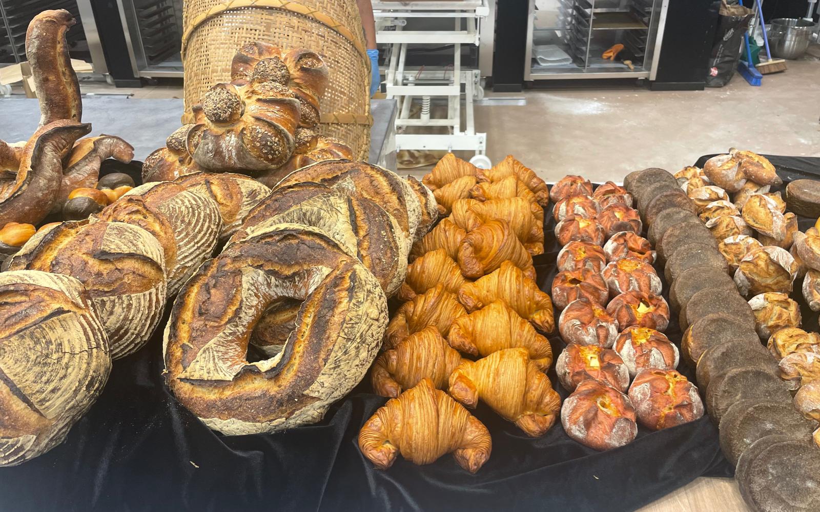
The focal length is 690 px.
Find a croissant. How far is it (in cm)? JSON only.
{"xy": [424, 430], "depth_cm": 77.9}
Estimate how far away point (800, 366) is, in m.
0.868
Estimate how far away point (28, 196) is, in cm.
104.1
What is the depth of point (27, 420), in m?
0.728
